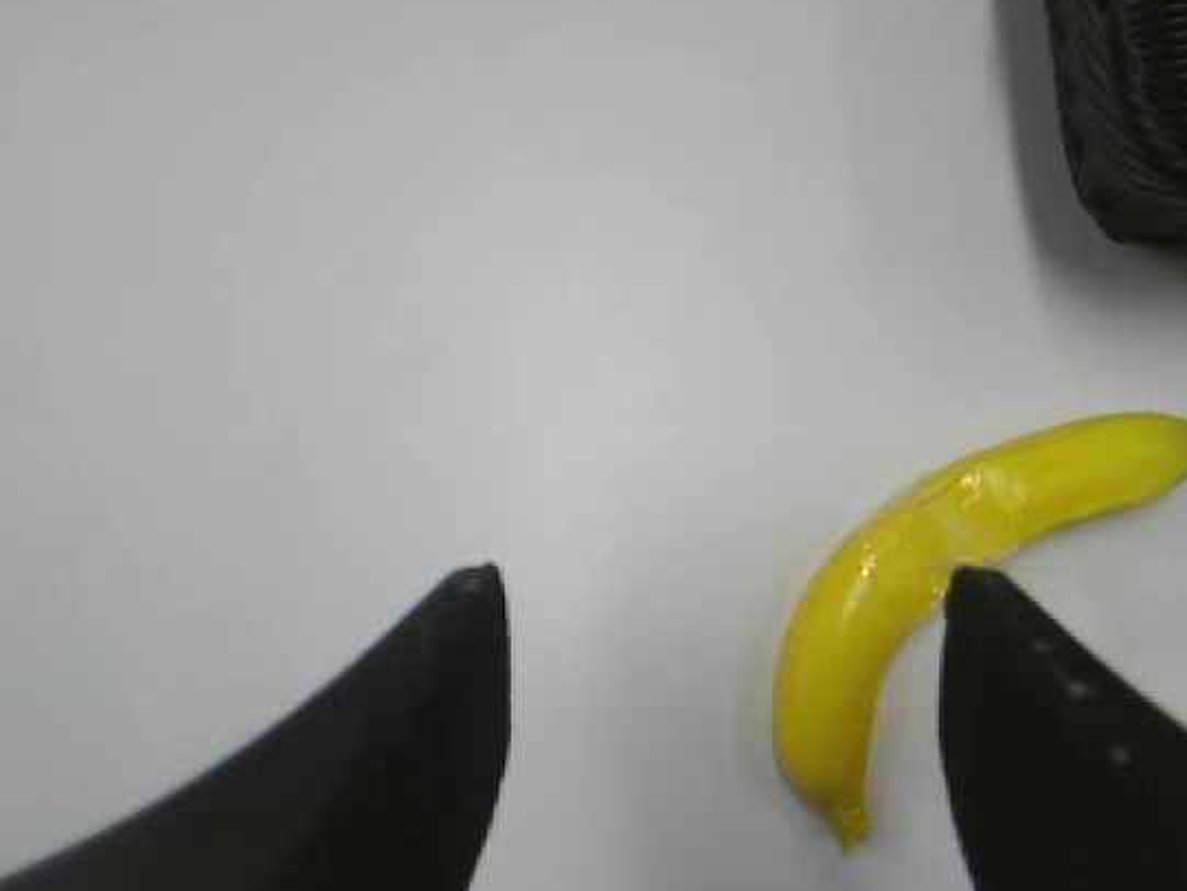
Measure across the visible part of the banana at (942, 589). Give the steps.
Actual size ≈ 16.2 cm
Endpoints: (781, 769), (1098, 417)
Size in the image = √((1098 − 781)² + (769 − 417)²) = 474 px
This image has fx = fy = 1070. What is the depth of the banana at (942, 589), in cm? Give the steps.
Depth = focal length × actual size ÷ size in the image = 1070 × 16.2 ÷ 474 = 36.6 cm
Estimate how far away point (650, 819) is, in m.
0.37
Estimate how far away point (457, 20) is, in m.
0.43
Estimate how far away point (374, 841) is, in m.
0.08
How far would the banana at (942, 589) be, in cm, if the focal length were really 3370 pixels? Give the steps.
Depth = focal length × actual size ÷ size in the image = 3370 × 16.2 ÷ 474 = 115.2 cm
